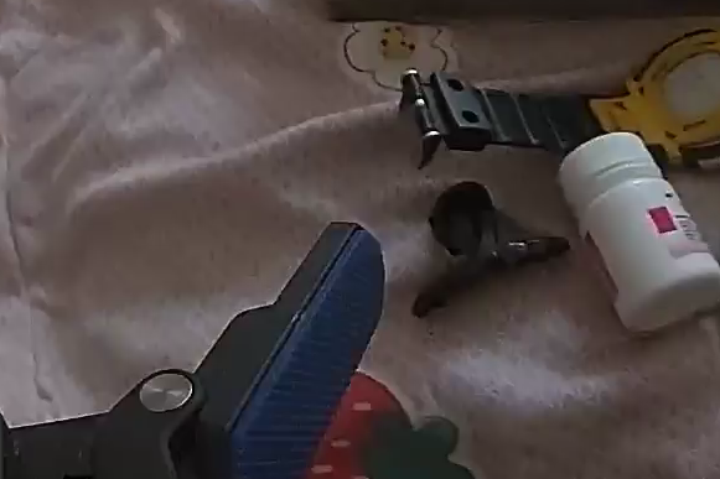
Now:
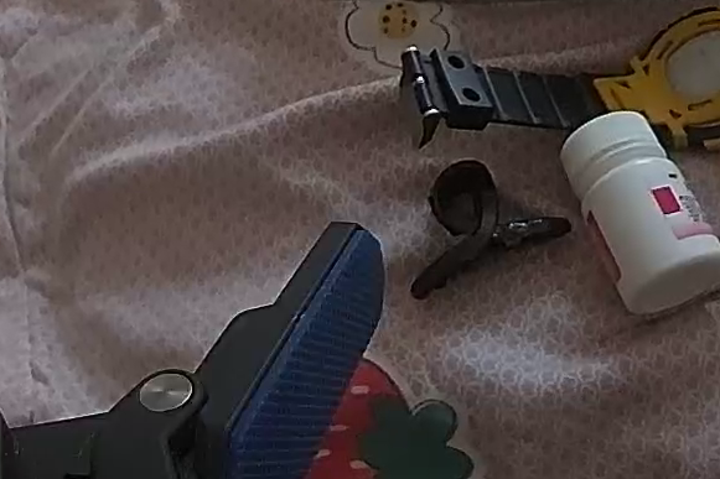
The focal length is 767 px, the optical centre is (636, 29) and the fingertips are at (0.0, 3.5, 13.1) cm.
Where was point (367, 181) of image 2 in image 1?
[368, 202]
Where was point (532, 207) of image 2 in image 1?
[530, 226]
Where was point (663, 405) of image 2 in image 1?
[661, 419]
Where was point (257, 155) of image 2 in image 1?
[259, 176]
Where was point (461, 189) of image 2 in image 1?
[460, 210]
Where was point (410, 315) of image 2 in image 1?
[412, 332]
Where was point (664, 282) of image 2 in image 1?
[661, 300]
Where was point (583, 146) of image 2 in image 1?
[580, 167]
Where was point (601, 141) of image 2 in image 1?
[598, 162]
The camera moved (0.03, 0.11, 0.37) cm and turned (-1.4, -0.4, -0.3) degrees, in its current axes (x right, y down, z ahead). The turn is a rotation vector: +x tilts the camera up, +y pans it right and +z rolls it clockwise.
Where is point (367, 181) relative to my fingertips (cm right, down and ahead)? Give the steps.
In image 1: (368, 202)
Lens distortion: too large to triangulate
Estimated depth ≈ 19.0 cm
Right of the camera ≈ -7.1 cm
Down from the camera ≈ 4.0 cm
From the fingertips = (right, down, depth) - fingertips = (-7.1, 4.0, 19.0) - (0.0, 3.5, 13.1) = (-7.1, 0.5, 5.9) cm
Between the fingers? no
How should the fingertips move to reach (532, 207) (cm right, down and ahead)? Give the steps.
In image 1: (530, 226)
Lens distortion: small
With the camera's turn undone = (530, 226) rotated by (1.4, 0.4, 0.3) degrees = (535, 205)
Parallax in x = 535 - 532 = 3 px, too small to triangulate
Estimated depth ≈ 19.5 cm
Right of the camera ≈ -2.7 cm
Down from the camera ≈ 4.7 cm
From the fingertips = (right, down, depth) - fingertips = (-2.7, 4.7, 19.5) - (0.0, 3.5, 13.1) = (-2.7, 1.2, 6.4) cm
Between the fingers? no
